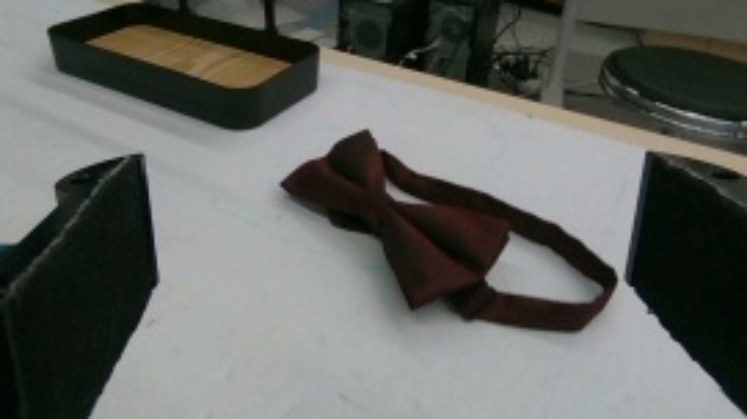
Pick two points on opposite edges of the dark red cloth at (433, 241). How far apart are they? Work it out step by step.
Physical size ≈ 15.6 cm
Opposite edges: (294, 172), (590, 318)
Size in the image = √((590 - 294)² + (318 - 172)²) = 330 px
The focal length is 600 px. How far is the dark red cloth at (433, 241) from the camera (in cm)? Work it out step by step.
Distance from the camera = focal length · physical size / size in the image = 600 · 15.6 / 330 = 28.4 cm
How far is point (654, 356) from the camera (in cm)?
23.4
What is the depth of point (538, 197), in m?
0.329
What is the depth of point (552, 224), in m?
0.285
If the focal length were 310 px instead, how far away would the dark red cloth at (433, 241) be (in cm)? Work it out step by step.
Distance from the camera = focal length · physical size / size in the image = 310 · 15.6 / 330 = 14.7 cm
